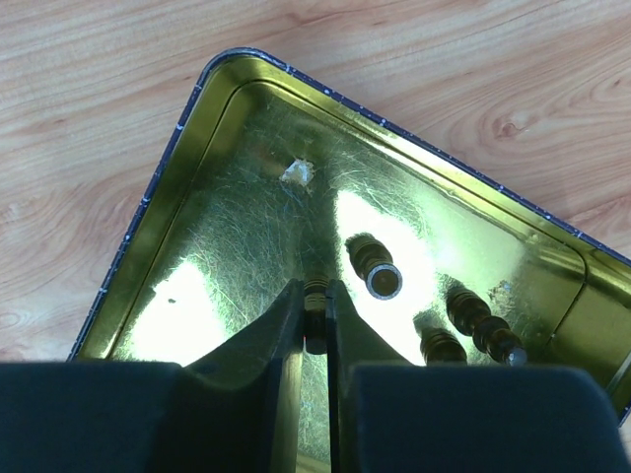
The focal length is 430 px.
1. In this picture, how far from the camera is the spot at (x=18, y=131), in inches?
The spot at (x=18, y=131) sits about 6.6 in away.
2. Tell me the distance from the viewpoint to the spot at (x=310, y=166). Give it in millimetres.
Looks like 168 mm.
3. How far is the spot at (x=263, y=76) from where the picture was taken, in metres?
Somewhere near 0.157 m.
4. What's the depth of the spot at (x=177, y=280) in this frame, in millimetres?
It's about 177 mm away.
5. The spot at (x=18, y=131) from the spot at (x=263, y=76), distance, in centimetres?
Close to 9.8 cm.
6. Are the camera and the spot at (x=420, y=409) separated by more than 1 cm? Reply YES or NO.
YES.
